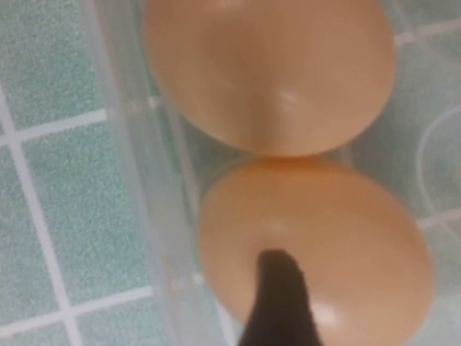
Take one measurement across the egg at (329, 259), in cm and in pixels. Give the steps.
Actual size ≈ 5.3 cm
Edges: (200, 207), (431, 301)
Size in the image = sqrt((431 - 200)^2 + (301 - 207)^2) = 249 px
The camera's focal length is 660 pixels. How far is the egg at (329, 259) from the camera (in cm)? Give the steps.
Depth = focal length * actual size / size in the image = 660 * 5.3 / 249 = 14.0 cm
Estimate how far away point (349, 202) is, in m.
0.136
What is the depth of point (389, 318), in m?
0.135
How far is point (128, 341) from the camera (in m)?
0.177
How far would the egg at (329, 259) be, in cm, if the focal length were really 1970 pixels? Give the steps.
Depth = focal length * actual size / size in the image = 1970 * 5.3 / 249 = 41.9 cm
